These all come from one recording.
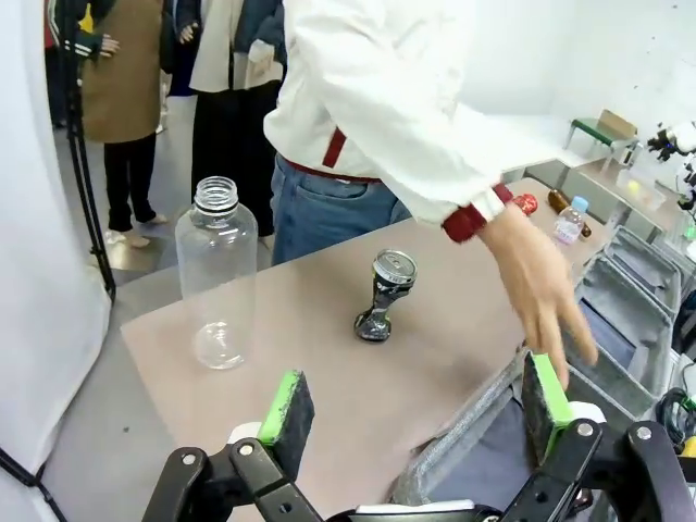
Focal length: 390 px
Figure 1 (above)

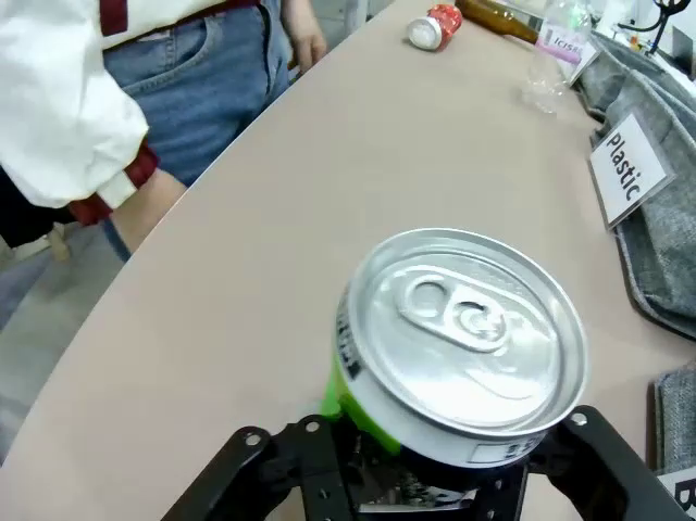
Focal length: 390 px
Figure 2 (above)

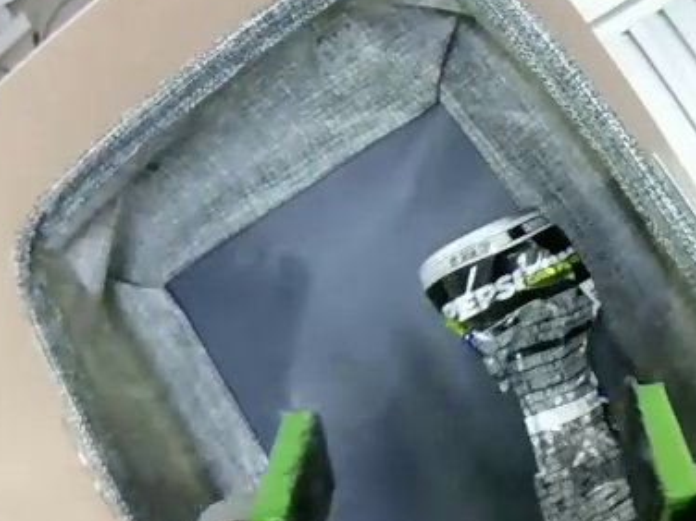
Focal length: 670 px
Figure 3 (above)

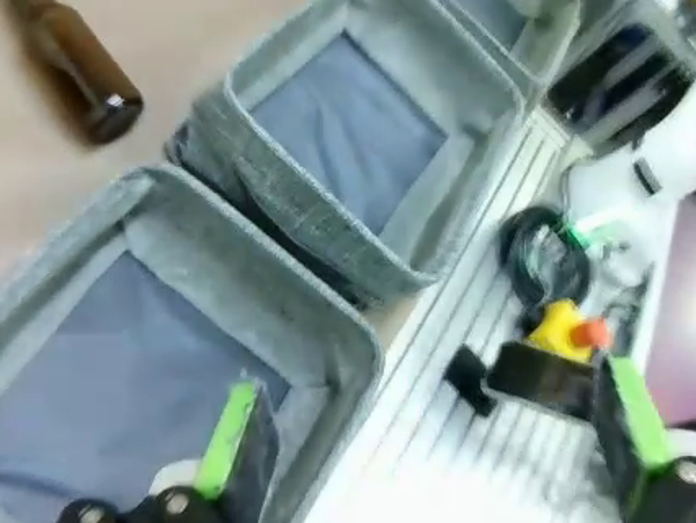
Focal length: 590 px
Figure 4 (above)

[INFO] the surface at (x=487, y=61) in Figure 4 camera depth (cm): 56.8
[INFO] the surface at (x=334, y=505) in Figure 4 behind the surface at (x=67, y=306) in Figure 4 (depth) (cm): 17.5
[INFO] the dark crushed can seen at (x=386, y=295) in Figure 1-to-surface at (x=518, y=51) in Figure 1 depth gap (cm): 173.5
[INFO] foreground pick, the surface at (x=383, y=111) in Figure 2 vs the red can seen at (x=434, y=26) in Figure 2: surface at (x=383, y=111) in Figure 2
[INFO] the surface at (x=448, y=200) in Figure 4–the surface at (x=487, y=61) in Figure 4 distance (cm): 15.8
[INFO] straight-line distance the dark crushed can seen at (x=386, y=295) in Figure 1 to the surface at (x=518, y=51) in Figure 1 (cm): 254.4
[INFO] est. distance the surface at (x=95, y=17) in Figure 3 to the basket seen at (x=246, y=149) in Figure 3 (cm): 14.4
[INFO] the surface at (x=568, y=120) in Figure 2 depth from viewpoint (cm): 41.4
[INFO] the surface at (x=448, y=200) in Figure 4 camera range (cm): 53.8
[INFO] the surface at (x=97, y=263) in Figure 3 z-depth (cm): 29.1
